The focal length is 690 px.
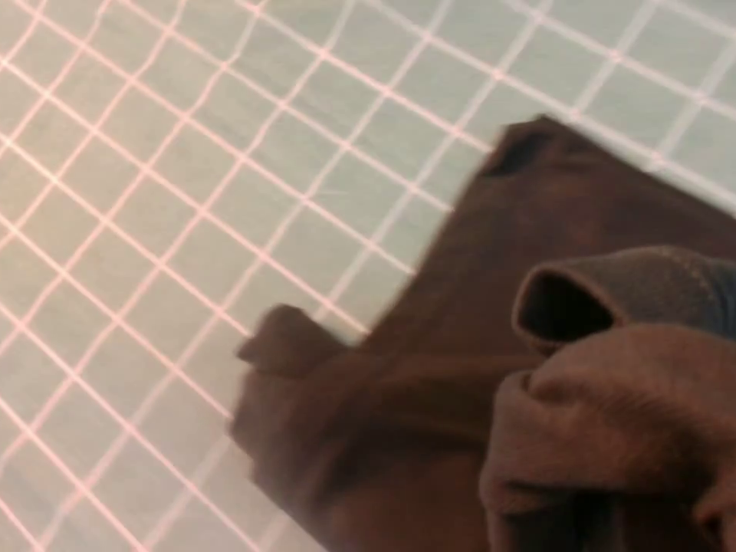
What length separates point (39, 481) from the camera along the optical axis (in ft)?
1.24

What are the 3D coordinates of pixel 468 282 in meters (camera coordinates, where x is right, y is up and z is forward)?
(0.049, -0.003, 0.342)

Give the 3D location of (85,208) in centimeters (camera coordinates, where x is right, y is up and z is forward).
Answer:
(-16.7, 4.0, 41.9)

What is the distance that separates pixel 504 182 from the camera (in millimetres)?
351

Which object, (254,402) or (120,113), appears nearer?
(254,402)

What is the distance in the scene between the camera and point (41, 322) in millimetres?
405

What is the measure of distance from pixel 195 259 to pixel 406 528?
18.5 centimetres

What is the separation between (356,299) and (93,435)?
0.16 m

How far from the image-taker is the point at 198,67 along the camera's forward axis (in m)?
0.42

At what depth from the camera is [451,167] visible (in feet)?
1.19

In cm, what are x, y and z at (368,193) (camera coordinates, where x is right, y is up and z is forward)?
(0.0, 4.4, 37.2)

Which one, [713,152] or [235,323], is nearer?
[713,152]

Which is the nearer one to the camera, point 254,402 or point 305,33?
point 254,402

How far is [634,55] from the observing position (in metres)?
0.35

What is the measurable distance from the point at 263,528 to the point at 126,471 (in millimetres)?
83

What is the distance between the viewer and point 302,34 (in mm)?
410

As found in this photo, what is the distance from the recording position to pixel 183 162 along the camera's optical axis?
1.341 ft

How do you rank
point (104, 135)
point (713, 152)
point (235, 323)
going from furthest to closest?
1. point (104, 135)
2. point (235, 323)
3. point (713, 152)

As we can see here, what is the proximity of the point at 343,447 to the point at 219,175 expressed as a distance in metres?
0.17

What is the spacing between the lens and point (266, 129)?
1.313 feet

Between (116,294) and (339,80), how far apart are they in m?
0.17

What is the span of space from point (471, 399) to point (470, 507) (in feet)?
0.15

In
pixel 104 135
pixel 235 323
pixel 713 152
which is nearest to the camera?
pixel 713 152
